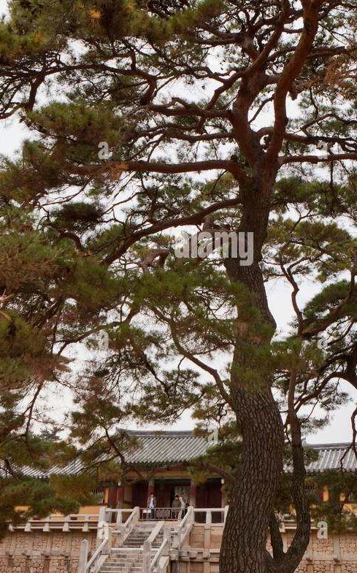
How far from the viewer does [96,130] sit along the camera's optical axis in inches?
254

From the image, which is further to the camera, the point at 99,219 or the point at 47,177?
the point at 99,219

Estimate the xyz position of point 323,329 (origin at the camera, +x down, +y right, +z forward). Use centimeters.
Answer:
(75, 254, 1192)

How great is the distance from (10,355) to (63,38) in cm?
345

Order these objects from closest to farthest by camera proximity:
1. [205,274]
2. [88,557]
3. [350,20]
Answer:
[205,274] → [350,20] → [88,557]

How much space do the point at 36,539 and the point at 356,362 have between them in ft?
64.4

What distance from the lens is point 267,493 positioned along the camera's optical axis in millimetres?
7656

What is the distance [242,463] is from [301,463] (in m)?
2.88

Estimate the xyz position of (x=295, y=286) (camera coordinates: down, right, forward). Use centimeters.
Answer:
(0, 204, 1191)

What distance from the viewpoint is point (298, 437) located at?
34.5ft

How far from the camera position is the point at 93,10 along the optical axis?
661 cm

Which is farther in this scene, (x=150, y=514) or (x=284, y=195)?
(x=150, y=514)

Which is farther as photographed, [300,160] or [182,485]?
[182,485]

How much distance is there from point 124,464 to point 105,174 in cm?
386

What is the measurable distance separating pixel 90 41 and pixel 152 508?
23182 millimetres

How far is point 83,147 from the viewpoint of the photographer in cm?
693

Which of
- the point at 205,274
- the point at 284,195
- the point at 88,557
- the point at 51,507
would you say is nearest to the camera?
the point at 205,274

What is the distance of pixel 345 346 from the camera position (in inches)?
496

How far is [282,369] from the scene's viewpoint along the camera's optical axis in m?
6.57

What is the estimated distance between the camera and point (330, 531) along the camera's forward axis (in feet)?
41.0

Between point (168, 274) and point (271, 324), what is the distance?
63.7 inches

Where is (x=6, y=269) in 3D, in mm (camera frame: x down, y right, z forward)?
(-134, -1360, 5546)

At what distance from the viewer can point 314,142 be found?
9467mm
